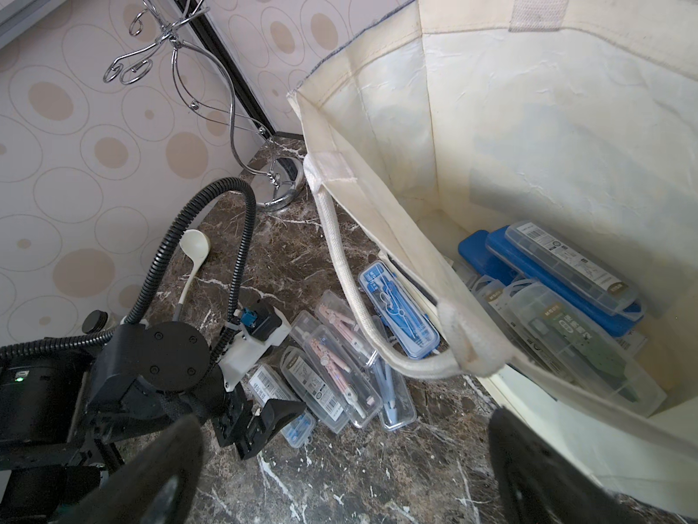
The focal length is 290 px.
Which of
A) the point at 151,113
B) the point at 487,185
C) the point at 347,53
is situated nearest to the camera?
the point at 347,53

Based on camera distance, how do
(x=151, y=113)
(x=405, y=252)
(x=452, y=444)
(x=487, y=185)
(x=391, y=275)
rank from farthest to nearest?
(x=151, y=113) → (x=391, y=275) → (x=487, y=185) → (x=452, y=444) → (x=405, y=252)

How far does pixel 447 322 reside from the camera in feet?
0.43

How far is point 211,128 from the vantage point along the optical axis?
75.0 centimetres

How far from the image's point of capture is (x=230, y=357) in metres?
0.32

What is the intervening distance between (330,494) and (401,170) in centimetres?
39.9

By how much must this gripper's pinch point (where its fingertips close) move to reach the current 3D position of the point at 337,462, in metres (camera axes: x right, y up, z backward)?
(-0.015, -0.189, -0.280)

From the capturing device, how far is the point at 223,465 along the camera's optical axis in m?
0.42

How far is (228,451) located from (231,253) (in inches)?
14.08

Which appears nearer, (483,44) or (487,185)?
(483,44)

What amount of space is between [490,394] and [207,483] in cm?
40.6

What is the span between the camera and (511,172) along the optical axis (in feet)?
1.11

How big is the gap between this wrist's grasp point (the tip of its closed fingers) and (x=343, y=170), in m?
0.18

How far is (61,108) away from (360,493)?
771 mm

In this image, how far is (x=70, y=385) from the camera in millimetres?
237

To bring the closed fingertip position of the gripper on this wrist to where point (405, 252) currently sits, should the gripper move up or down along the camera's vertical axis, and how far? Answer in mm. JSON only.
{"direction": "up", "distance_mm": 55}

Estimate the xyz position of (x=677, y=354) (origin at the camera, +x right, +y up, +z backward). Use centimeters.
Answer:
(29.8, -7.8, -27.2)

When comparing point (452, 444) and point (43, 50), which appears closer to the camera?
point (452, 444)

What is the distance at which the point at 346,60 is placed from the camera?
10.97 inches

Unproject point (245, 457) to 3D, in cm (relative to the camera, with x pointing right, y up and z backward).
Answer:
(-11.7, -20.5, -32.7)

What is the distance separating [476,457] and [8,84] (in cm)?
86.1

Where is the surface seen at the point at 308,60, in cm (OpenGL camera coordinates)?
(-8.4, 38.6, -59.7)

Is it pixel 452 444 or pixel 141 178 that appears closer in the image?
pixel 452 444

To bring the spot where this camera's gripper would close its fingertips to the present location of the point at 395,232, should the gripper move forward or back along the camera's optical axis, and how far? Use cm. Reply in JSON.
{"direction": "forward", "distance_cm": 10.4}

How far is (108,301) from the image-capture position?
677 mm

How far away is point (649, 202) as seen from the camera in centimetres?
22.9

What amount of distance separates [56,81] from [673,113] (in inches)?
32.43
